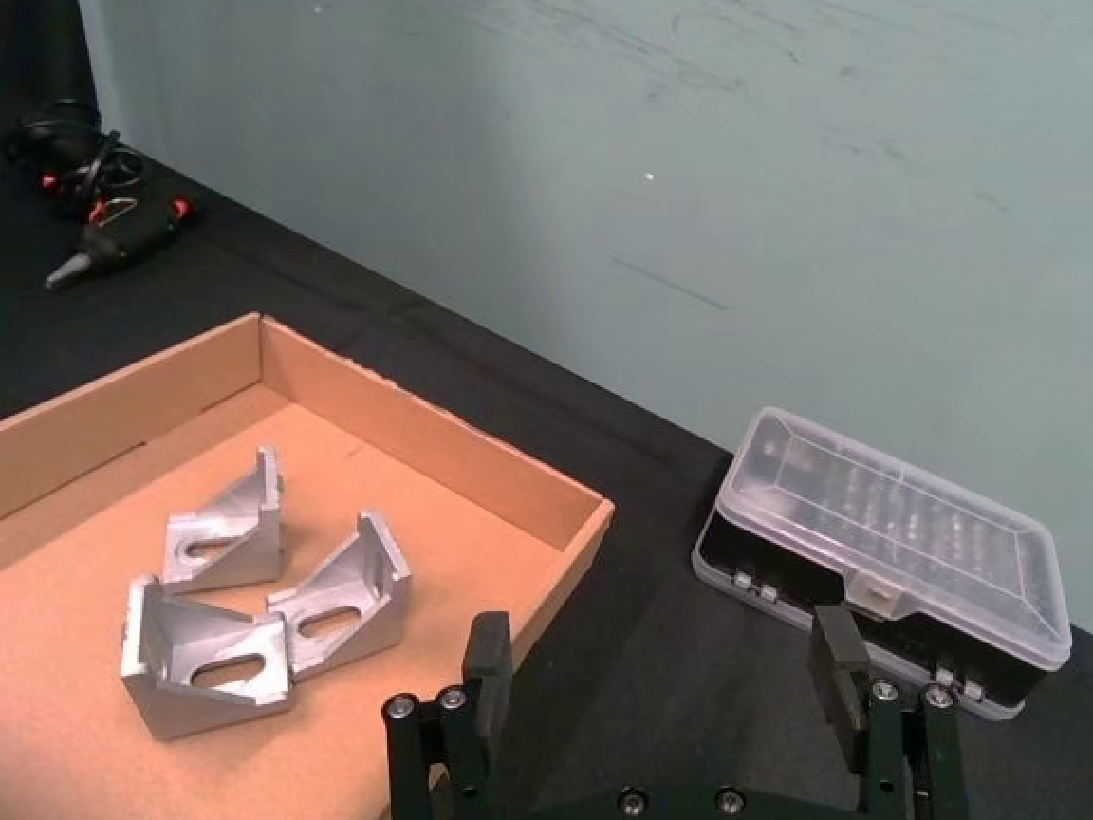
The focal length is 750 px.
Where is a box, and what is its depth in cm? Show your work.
Position in the image: (820, 521)
Endpoints: (722, 489), (1068, 644)
Size in the image = √((1068 − 722)² + (644 − 489)²) = 379 px
Actual size ≈ 15.1 cm
Distance from the camera = focal length × actual size ÷ size in the image = 750 × 15.1 ÷ 379 = 29.9 cm
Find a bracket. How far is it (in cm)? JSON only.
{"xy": [365, 577], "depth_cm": 28.2}
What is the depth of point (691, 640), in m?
0.32
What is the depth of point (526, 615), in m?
0.26
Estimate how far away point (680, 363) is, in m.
0.74
